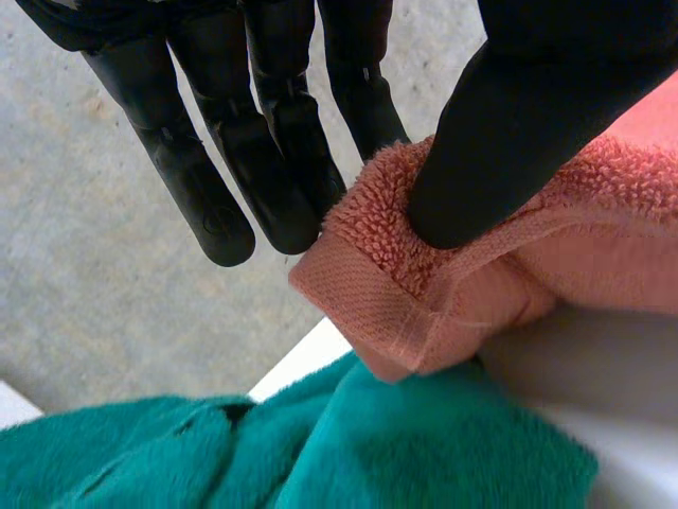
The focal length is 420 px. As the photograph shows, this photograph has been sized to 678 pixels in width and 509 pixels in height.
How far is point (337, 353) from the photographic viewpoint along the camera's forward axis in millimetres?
472

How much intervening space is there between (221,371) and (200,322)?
0.248 feet

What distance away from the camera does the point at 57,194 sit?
51.4 cm

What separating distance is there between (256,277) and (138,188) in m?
0.19

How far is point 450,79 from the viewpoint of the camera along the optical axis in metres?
0.62

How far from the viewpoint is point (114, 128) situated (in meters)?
0.52

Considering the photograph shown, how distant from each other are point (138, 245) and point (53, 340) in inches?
6.32

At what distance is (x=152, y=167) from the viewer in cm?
53.7

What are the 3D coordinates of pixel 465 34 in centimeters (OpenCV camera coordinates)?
(18.9, -33.7, 62.2)

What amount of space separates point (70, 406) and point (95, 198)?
273mm

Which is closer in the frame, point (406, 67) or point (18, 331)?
point (18, 331)

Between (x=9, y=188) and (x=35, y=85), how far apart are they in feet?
0.42

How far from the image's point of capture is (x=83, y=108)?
1.681 feet

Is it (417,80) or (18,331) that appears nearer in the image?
(18,331)

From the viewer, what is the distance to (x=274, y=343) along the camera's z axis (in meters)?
0.59

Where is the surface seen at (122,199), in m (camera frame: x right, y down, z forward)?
(-0.280, -0.075, 0.532)

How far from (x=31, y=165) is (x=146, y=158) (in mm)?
133

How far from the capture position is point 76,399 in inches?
21.24

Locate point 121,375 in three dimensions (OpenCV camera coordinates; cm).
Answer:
(-29.1, 15.7, 55.0)

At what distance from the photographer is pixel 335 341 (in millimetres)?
501
